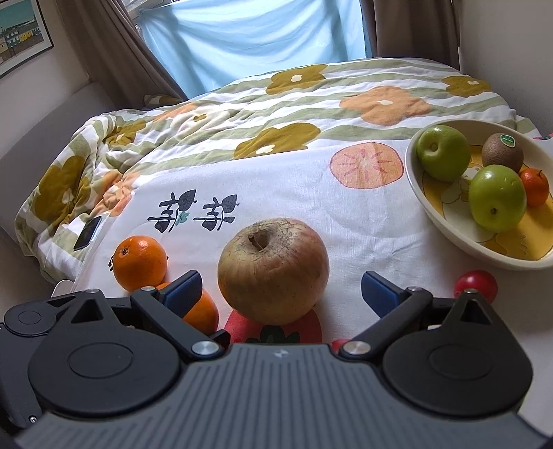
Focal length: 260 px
Please estimate how far point 245,49 lies from point 480,99. (Unit: inches)
Answer: 49.4 inches.
Find the depth of point 416,228. (Unit: inches)
Answer: 7.7 inches.
distance camera point 241,72
(Unit: inches)
Answer: 54.6 inches.
Does point 191,159 appear closer to the camera than point 245,49 in this picture? (yes/no)
Answer: Yes.
Next, the distance between point 241,72 and point 416,228. (Unit: inches)
Answer: 59.7 inches.
Does the camera see point 136,102 from a shorter distance than point 480,99? (yes/no)
Answer: No.
distance camera point 467,259
(Unit: inches)
Answer: 6.4 inches.
